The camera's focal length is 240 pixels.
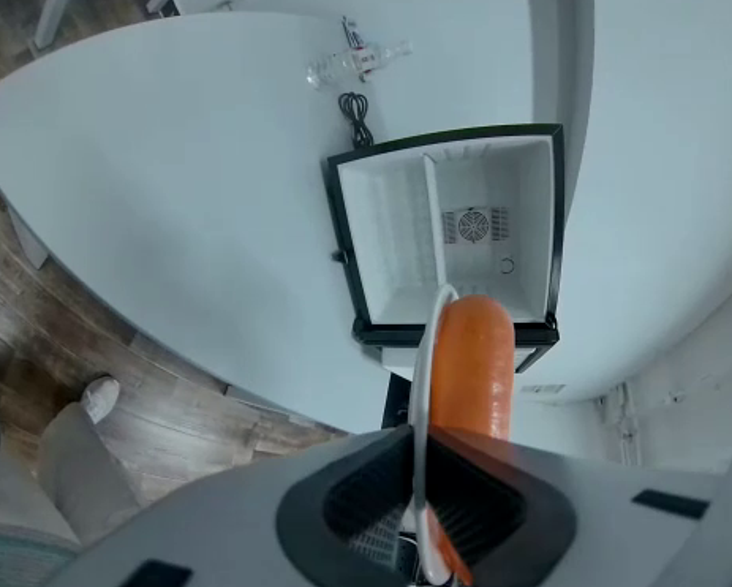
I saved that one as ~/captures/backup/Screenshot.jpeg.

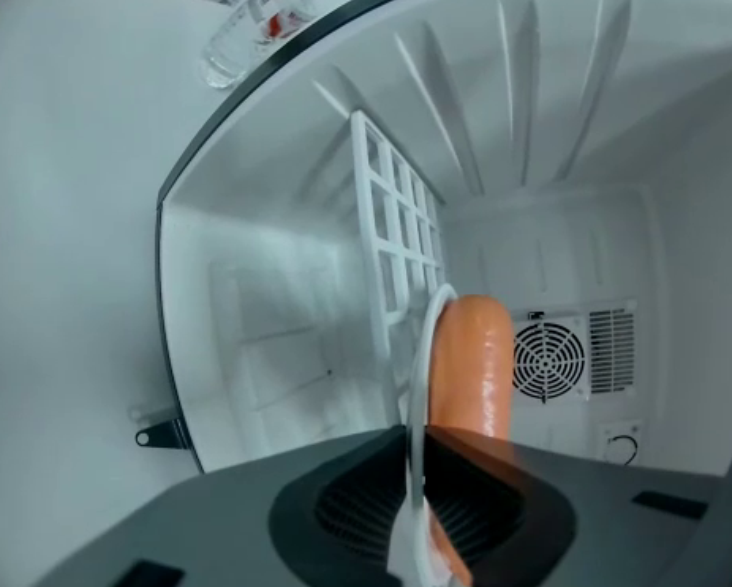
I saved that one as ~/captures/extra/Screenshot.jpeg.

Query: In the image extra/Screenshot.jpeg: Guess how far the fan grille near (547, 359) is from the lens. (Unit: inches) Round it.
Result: 7 inches
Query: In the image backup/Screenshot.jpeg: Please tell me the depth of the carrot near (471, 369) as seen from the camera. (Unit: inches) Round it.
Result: 4 inches
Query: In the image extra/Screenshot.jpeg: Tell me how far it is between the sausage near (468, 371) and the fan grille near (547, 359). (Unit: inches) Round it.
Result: 6 inches
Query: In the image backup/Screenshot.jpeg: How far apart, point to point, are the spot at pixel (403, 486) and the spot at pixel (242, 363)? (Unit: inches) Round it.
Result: 12 inches
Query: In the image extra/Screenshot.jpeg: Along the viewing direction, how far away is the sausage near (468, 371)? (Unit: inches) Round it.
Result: 4 inches
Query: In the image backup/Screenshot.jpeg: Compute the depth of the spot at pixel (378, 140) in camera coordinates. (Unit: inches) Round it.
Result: 28 inches
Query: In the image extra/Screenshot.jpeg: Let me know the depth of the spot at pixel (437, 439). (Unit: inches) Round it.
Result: 3 inches
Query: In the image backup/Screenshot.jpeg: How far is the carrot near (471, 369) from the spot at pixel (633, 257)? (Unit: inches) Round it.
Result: 59 inches
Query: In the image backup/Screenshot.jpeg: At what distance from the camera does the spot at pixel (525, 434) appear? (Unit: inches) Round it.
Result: 103 inches
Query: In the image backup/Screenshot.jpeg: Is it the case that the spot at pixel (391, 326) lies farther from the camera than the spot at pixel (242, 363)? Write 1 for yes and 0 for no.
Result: 1
